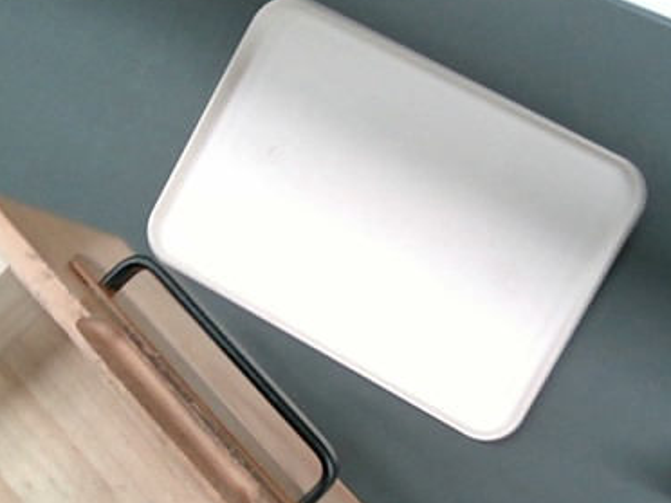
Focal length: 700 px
Operator: Quick one: depth of the point at [312, 71]? Use centimeters.
Robot: 66.2
Operator: Based on this photo, what's the distance between the point at [312, 71] and the point at [422, 163]? Use centimeters.
Robot: 13.5
Operator: is the point at [251, 370] further away than 21 cm from cam
Robot: yes
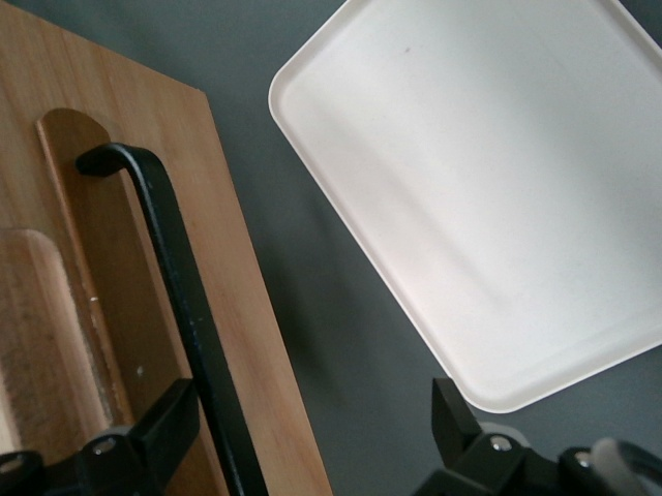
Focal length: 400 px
Operator: Quick one: depth of the point at [351, 448]? Use centimeters.
Robot: 41.7
Operator: Based on this photo, what's the distance between the point at [449, 23] and the point at [219, 91]? Use centimeters.
Robot: 24.4
Operator: is the point at [182, 255] further away than 25 cm from cam
Robot: no
